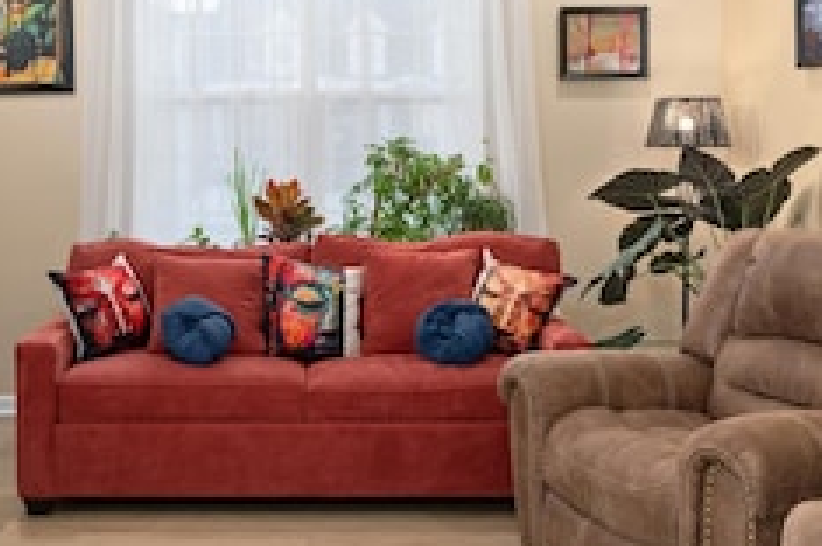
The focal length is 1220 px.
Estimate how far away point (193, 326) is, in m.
4.338
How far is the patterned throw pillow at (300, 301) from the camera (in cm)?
455.9
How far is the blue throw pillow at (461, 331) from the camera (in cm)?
435.2
